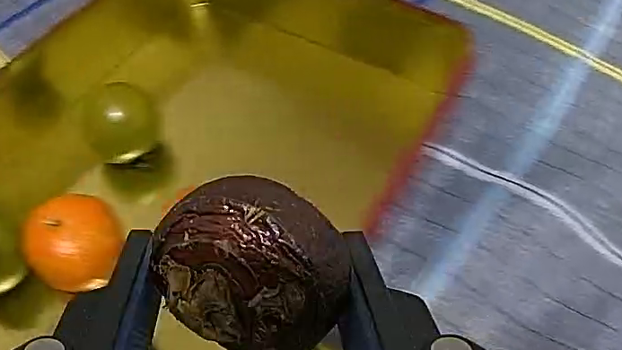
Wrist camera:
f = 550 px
- If a marble started at the orange at (x=70, y=234) and rolled straight toward the left edge of the photo, would it cross the photo's centre line?
- no
- If the orange at (x=70, y=234) slides left in the image, does the sideways gap between it and the dark wrinkled fruit at (x=249, y=266) get smaller?
- no
